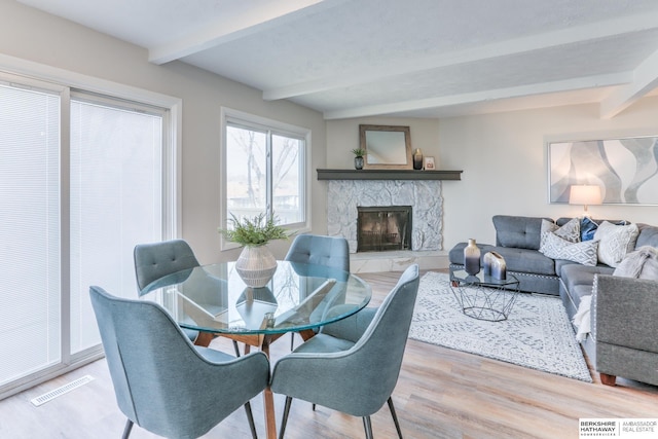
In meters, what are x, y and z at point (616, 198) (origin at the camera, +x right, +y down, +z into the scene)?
(3.86, -0.28, 4.39)

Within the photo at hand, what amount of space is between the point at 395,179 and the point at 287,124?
201 centimetres

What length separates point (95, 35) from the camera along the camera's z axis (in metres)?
2.41

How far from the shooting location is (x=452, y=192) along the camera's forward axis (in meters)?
5.63

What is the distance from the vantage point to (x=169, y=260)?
7.86ft

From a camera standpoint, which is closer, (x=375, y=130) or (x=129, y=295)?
(x=129, y=295)

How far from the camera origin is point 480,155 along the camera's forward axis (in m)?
5.34

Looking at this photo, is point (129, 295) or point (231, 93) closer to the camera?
point (129, 295)

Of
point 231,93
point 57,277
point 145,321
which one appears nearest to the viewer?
point 145,321

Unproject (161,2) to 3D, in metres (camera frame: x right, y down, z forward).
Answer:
(-1.07, -1.39, 2.10)

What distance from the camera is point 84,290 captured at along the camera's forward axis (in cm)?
246

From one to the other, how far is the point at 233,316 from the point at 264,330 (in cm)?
26

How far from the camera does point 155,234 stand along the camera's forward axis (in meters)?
2.94

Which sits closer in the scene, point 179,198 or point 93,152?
point 93,152

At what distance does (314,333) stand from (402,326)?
2.56 ft

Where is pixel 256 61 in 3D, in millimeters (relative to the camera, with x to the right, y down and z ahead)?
(-685, -1496, 3086)

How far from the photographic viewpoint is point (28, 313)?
7.09 ft

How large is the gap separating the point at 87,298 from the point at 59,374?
1.73ft

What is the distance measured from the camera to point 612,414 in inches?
72.4

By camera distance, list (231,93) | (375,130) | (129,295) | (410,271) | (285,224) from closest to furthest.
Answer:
(410,271) < (129,295) < (231,93) < (285,224) < (375,130)

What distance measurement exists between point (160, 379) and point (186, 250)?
62.5 inches

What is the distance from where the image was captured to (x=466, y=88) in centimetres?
391

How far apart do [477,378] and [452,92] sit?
3280 millimetres
